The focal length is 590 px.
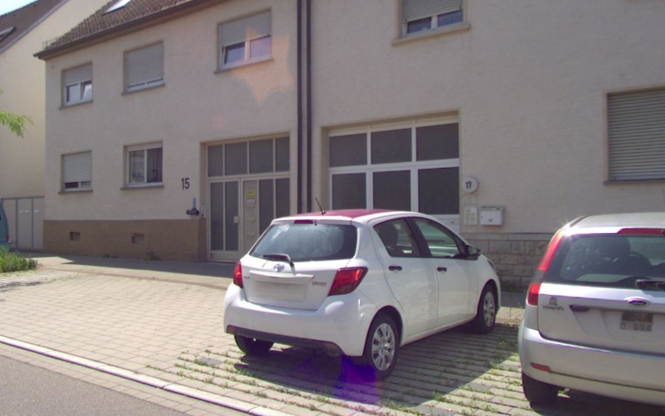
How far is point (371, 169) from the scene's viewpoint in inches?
519

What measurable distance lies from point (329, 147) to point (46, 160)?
1144 cm

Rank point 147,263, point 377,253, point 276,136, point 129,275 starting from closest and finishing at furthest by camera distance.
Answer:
point 377,253 → point 129,275 → point 276,136 → point 147,263

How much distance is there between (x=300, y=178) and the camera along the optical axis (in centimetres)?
1365

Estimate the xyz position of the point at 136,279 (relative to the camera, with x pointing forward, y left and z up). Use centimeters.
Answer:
(1268, 437, -156)

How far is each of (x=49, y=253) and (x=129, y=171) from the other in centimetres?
474

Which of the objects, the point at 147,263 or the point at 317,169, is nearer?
the point at 317,169

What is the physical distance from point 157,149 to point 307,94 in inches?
210

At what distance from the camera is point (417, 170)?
12.6m

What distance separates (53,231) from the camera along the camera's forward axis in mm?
19056

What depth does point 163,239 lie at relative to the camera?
16.1 metres

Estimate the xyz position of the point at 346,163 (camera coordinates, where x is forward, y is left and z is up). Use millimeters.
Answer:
(13584, -300, 991)

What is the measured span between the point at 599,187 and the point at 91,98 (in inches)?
578

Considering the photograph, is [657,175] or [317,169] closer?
[657,175]

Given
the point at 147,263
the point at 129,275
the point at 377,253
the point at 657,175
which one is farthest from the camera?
the point at 147,263

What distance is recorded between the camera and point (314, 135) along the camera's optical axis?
13.6m

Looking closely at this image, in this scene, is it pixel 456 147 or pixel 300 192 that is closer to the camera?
pixel 456 147

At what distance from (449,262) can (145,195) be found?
12.2 metres

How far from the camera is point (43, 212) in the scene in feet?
65.4

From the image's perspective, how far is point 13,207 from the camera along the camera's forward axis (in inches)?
829

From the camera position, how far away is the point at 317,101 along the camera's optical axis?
13612mm

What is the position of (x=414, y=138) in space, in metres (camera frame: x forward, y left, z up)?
(12.69, -1.67, 1.41)

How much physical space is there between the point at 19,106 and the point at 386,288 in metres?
21.9
